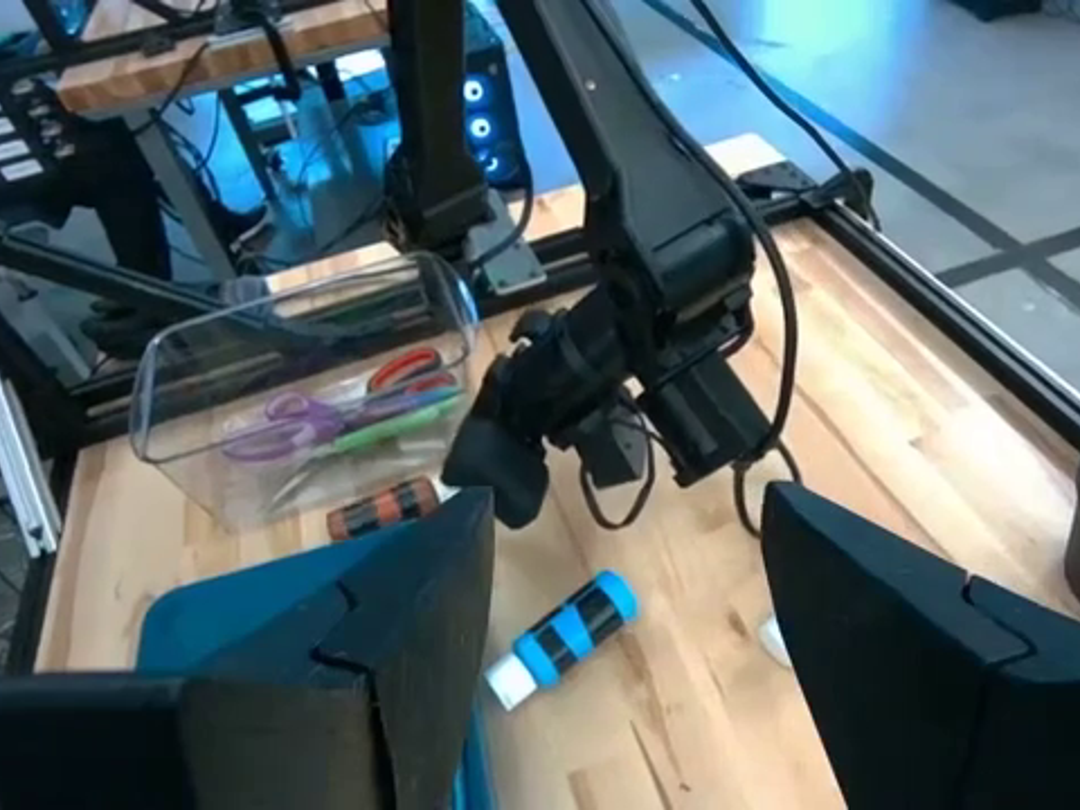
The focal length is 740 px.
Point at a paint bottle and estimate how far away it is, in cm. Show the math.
Position in the image: (595, 610)
Opposite edges: (497, 693), (628, 588)
Size in the image = sqrt((628 - 497)^2 + (693 - 588)^2) = 168 px
Actual size: about 9.8 cm
Distance = focal length * actual size / size in the image = 740 * 9.8 / 168 = 43.2 cm
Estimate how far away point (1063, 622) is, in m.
0.066
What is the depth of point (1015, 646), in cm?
6.2
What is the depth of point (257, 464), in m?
0.519
